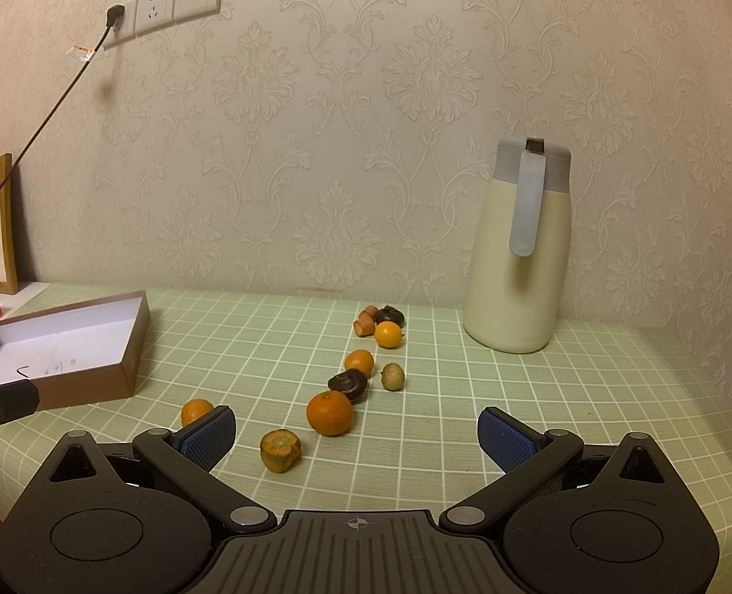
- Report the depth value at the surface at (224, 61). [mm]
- 467 millimeters
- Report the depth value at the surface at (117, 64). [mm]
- 463 millimeters
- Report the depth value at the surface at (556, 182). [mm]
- 375 millimeters
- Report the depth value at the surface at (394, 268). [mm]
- 580 millimeters
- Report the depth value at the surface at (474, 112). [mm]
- 469 millimeters
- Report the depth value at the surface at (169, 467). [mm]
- 68 millimeters
